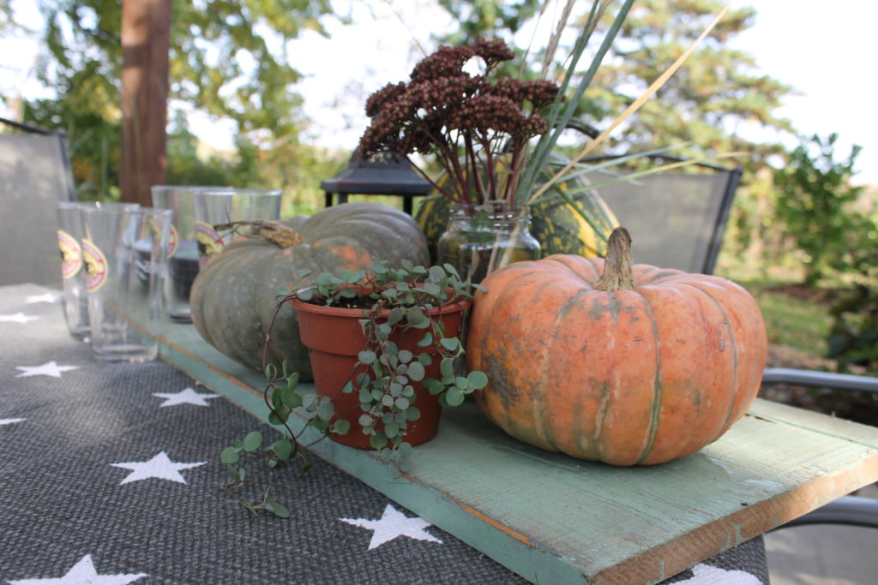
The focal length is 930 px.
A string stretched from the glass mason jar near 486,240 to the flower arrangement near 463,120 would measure 5.1 inches.
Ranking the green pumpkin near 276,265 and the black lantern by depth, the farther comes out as the black lantern.
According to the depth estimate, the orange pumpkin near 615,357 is 26.1 inches from the camera.
